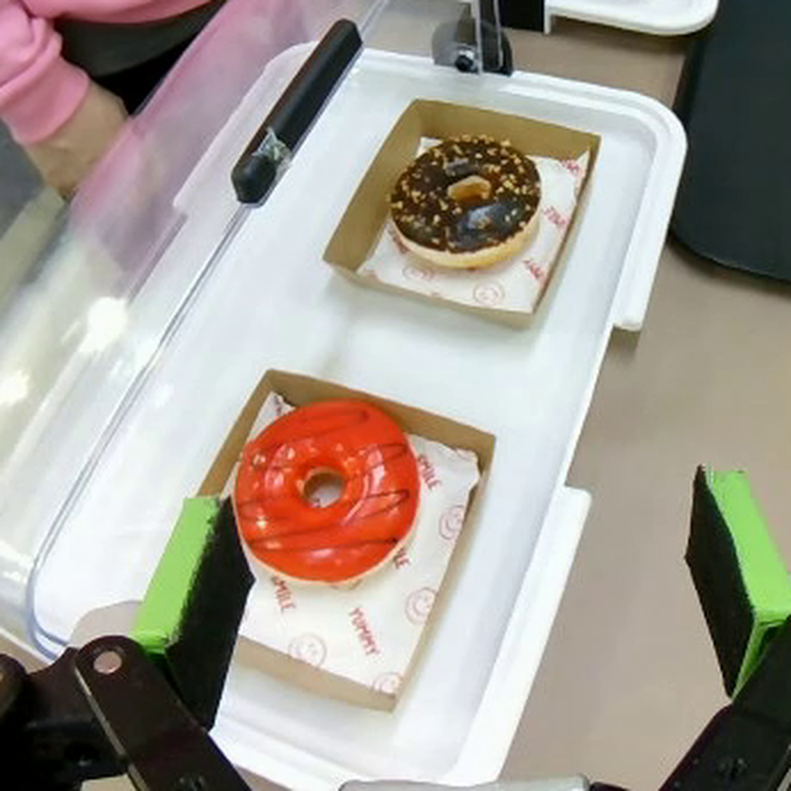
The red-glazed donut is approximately 91 mm in width.
